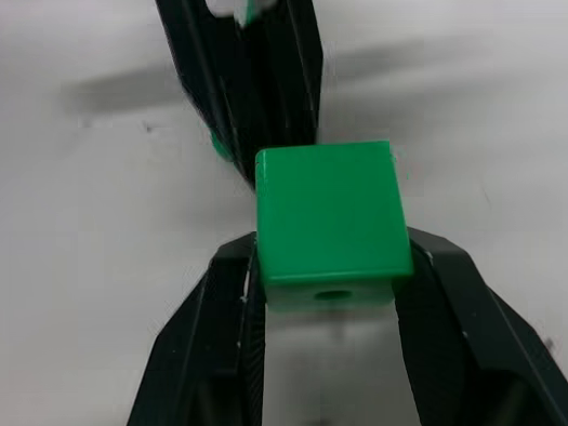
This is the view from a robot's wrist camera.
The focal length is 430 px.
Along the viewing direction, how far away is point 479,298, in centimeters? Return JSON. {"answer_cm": 6.6}
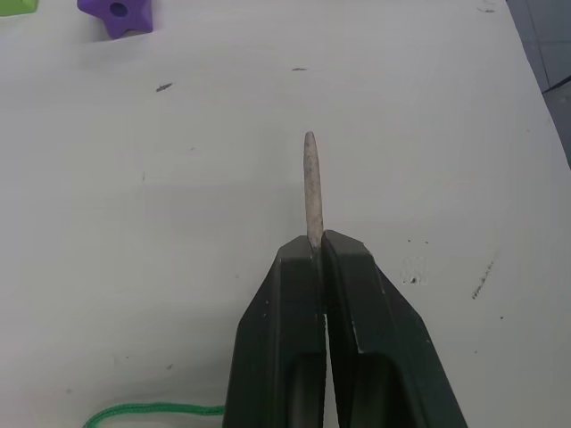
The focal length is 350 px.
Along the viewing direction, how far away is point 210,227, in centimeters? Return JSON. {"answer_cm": 12.9}
